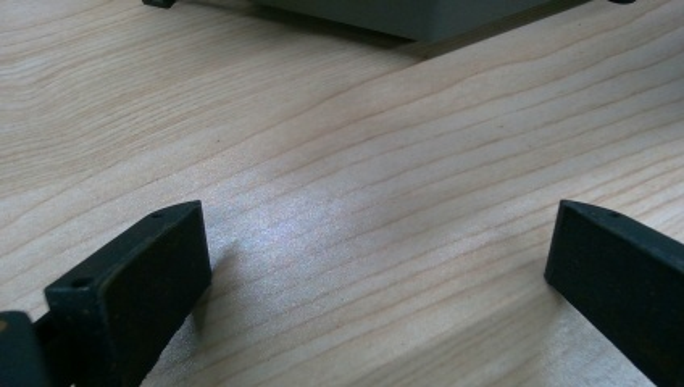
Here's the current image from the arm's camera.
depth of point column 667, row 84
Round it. 11 cm.
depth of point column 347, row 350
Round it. 8 cm.
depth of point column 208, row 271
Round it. 8 cm.
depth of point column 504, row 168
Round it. 10 cm.
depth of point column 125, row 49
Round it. 12 cm.
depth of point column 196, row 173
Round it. 9 cm.
